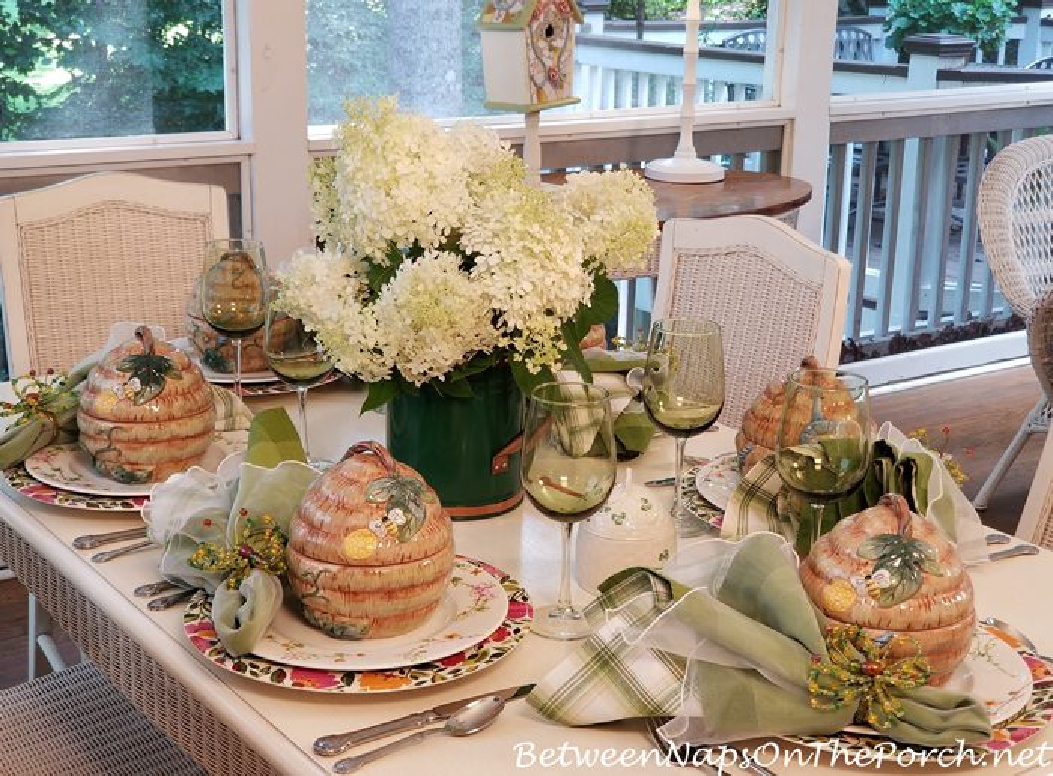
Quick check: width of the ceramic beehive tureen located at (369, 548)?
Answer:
about 0.15m
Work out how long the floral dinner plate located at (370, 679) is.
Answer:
about 0.28m
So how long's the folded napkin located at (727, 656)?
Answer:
about 0.34m
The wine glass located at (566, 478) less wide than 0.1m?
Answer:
yep
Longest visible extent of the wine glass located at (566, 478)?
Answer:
about 0.23m
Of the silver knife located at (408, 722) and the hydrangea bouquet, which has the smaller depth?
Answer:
the silver knife
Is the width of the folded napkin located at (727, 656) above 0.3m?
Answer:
nope
